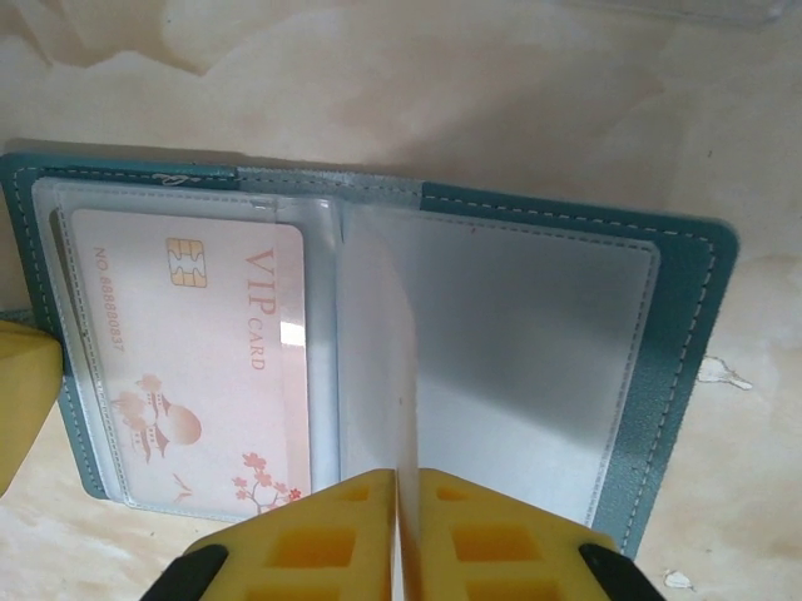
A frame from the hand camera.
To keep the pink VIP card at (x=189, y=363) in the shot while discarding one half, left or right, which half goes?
right
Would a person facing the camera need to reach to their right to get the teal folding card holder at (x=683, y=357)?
no
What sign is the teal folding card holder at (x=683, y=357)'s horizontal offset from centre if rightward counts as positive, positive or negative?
positive
